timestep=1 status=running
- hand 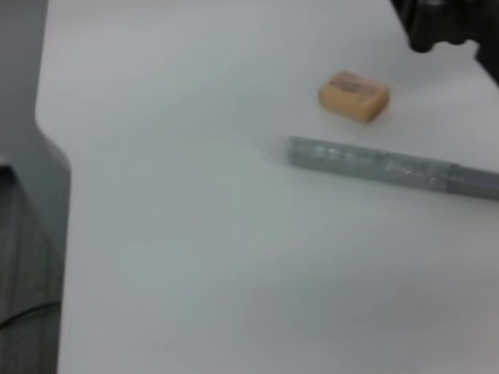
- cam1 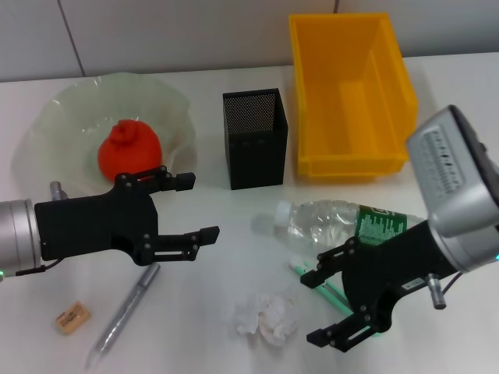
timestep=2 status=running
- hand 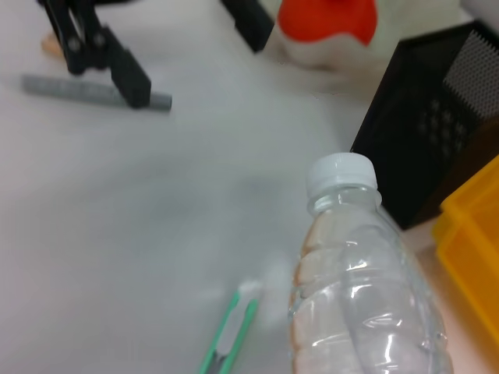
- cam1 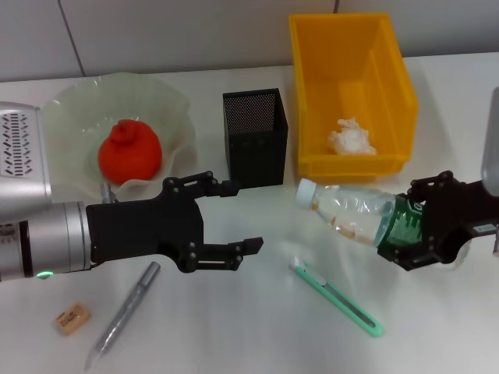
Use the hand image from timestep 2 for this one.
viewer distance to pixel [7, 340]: 25.9 cm.
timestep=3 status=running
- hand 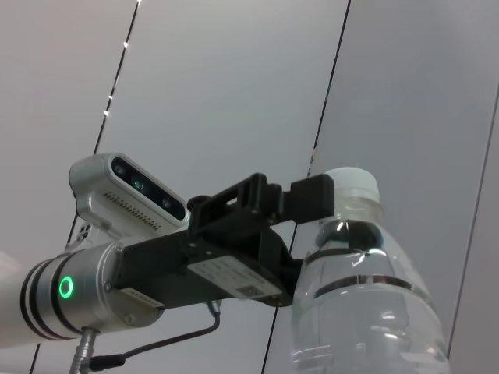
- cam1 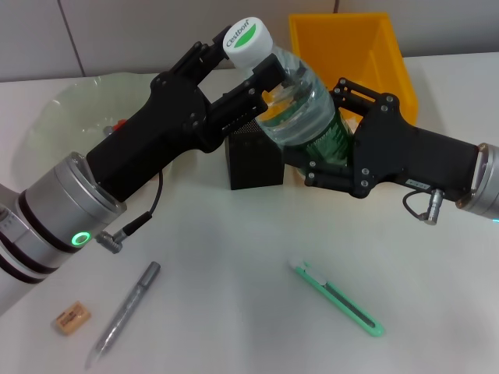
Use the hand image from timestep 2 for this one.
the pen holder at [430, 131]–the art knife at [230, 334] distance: 16.7 cm.
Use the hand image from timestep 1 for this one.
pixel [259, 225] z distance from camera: 35.1 cm.
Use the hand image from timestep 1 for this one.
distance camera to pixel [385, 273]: 32.1 cm.
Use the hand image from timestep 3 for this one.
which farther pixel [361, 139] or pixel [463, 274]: Pixel [361, 139].
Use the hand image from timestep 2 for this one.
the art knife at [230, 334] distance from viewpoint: 26.6 cm.
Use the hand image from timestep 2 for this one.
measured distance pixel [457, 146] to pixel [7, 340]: 27.2 cm.
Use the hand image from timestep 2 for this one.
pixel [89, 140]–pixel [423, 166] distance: 23.4 cm.
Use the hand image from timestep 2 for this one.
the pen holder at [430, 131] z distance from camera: 28.5 cm.
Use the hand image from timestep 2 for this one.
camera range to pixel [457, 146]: 27.2 cm.
